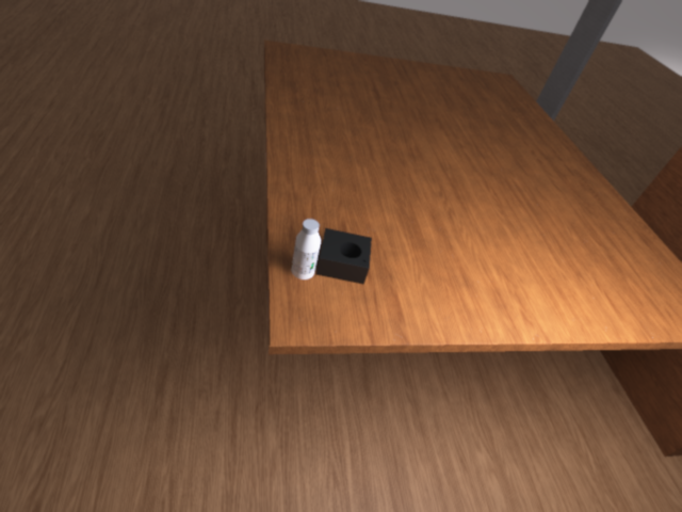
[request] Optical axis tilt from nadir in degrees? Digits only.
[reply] 46
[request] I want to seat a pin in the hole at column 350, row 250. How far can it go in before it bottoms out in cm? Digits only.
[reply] 4
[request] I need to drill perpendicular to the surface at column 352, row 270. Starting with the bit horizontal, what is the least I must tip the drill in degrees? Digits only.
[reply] 2
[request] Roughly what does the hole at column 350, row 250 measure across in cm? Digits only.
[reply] 5
